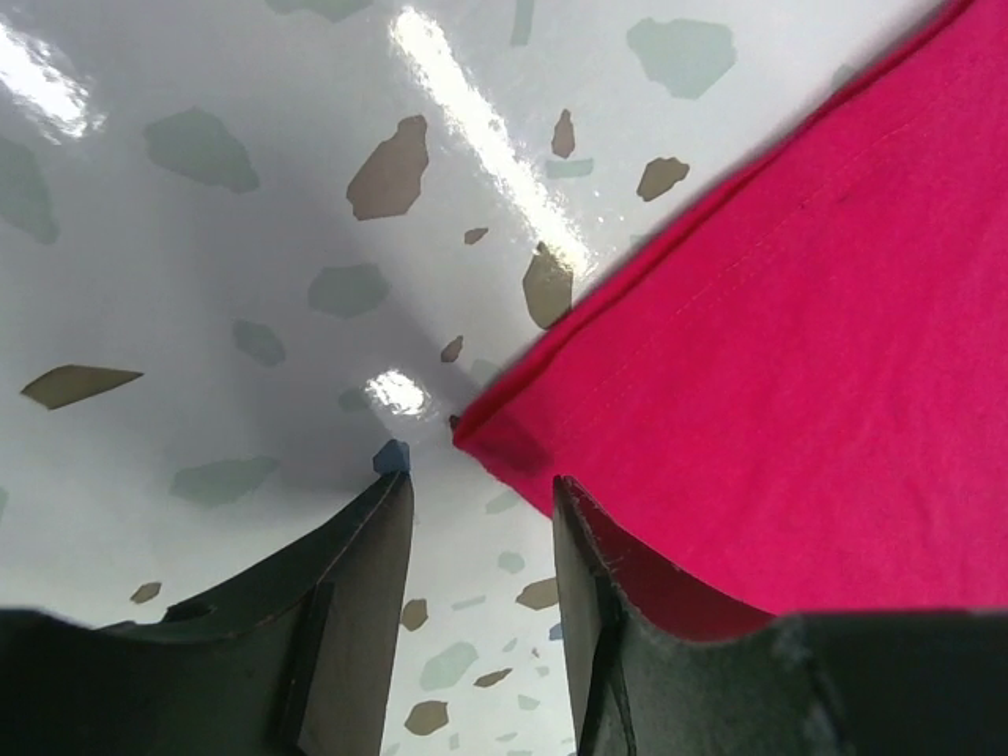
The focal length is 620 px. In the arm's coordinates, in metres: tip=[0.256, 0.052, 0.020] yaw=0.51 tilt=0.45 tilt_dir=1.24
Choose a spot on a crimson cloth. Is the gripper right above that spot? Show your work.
Crimson cloth: at (775, 397)
Spot straight below the gripper: (470, 464)
Gap right in the image ≈ 0.095 m
Gap up in the image ≈ 0.001 m
Image right, in the arm's axes = (cos(yaw), sin(yaw)) = (cos(0.51), sin(0.51)) = (0.873, 0.488)
Image up, in the arm's axes = (-sin(yaw), cos(yaw)) = (-0.488, 0.873)
Move = gap right × image right + gap up × image up = 0.095 × (0.873, 0.488) + 0.001 × (-0.488, 0.873) = (0.082, 0.047) m
New position = tip + move = (0.256, 0.052) + (0.082, 0.047) = (0.338, 0.099) m
Distance to move = √(0.082² + 0.047²) = 0.095 m
Lined up (within 0.02 m)? 0.095 ≥ 0.02, so no
